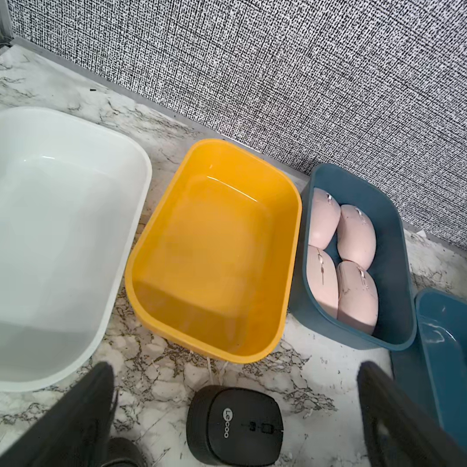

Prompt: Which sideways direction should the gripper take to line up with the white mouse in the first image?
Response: Right.

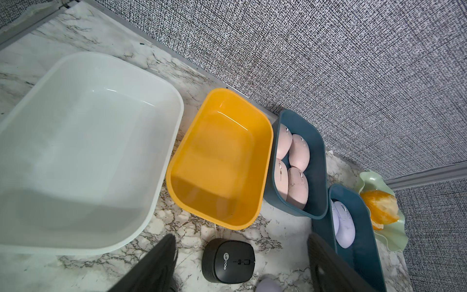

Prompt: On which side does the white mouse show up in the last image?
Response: Right.

